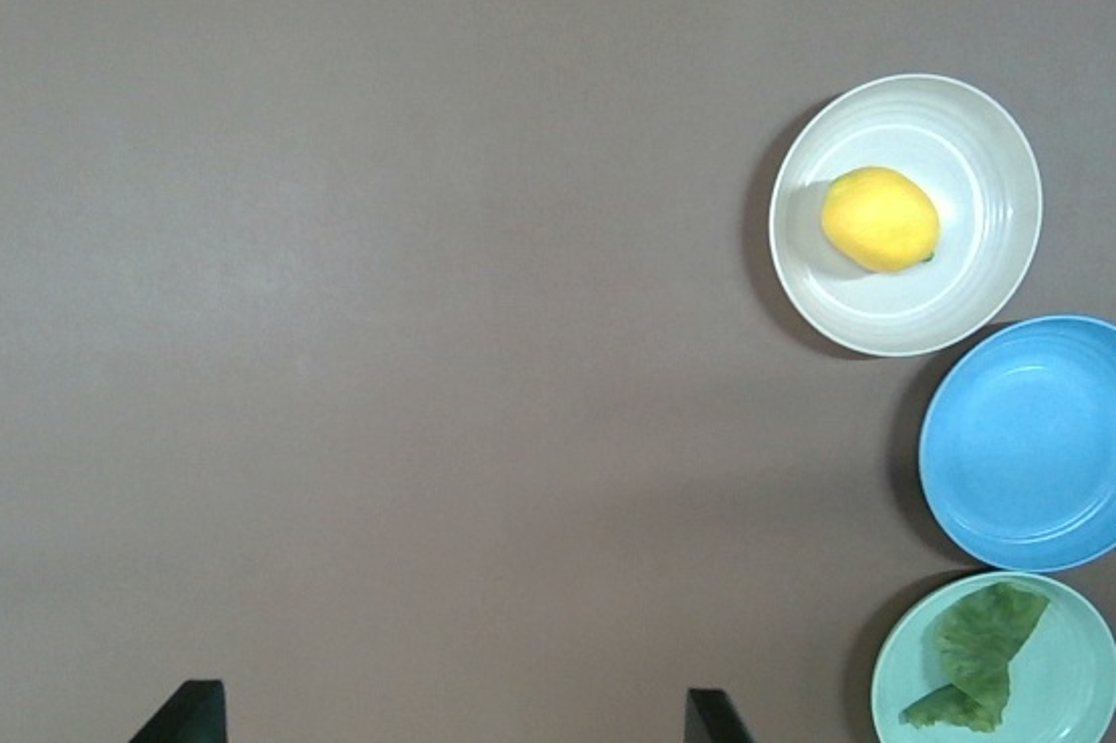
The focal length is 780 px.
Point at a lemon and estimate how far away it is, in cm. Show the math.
Pixel: (877, 216)
Endpoints: (881, 168), (881, 270)
Apparent size = 270 - 168 = 102 px
True size: about 6.8 cm
Distance from the camera = focal length * true size / apparent size = 780 * 6.8 / 102 = 52.0 cm
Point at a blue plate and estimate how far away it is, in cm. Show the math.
Pixel: (1034, 421)
Endpoints: (1032, 321), (1032, 570)
Apparent size = 570 - 321 = 249 px
True size: about 19.5 cm
Distance from the camera = focal length * true size / apparent size = 780 * 19.5 / 249 = 61.1 cm
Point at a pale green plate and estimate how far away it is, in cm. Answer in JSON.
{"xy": [1066, 675], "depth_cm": 63.2}
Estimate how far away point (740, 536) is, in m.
0.617
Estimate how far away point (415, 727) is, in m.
0.638
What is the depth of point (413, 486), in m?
0.607
